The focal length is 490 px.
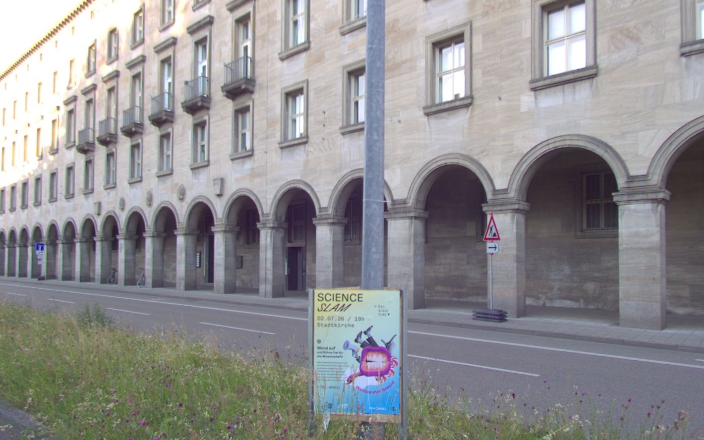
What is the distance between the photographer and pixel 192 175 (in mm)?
26353

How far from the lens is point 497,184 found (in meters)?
14.9

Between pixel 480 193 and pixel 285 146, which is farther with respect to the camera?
pixel 285 146

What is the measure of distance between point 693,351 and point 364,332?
22.7 feet

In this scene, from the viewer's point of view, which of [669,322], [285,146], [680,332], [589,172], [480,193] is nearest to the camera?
[680,332]

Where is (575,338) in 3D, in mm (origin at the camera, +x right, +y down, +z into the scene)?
(5209, 2692, 11466)

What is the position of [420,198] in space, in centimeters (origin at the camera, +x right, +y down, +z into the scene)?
(236, -70, 1715)

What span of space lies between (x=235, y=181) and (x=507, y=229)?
1377 centimetres

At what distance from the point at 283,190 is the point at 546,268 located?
35.8ft

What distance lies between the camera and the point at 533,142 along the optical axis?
1430 centimetres

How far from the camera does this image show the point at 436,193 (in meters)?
20.4

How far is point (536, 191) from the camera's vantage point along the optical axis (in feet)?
57.8

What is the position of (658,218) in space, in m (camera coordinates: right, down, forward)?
(7.46, -0.03, 12.14)

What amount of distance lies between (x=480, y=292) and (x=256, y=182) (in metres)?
10.9

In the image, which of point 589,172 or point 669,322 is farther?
point 589,172

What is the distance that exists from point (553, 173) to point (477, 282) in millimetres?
4700

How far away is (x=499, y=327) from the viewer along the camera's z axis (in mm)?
12635

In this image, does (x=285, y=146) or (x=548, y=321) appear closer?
(x=548, y=321)

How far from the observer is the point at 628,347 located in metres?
10.4

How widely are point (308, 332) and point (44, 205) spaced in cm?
3885

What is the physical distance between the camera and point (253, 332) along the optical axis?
37.5 feet

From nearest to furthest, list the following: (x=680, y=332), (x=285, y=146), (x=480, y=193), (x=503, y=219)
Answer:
(x=680, y=332), (x=503, y=219), (x=480, y=193), (x=285, y=146)

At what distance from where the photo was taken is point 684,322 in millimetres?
13130
